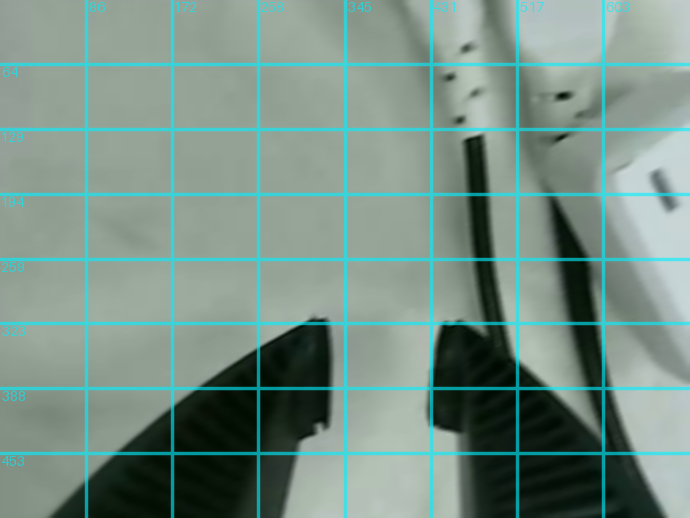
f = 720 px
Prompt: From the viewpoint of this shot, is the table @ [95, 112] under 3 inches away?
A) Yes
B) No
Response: B

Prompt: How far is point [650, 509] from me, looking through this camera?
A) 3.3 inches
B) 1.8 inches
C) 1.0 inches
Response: A

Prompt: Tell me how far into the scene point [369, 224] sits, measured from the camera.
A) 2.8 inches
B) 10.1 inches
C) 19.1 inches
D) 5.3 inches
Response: D

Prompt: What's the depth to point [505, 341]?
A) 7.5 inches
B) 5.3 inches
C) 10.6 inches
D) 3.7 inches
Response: B

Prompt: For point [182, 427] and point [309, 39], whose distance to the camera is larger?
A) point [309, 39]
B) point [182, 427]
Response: A

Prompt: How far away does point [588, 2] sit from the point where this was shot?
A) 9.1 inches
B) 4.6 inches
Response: B

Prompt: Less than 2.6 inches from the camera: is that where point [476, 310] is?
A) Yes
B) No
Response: B

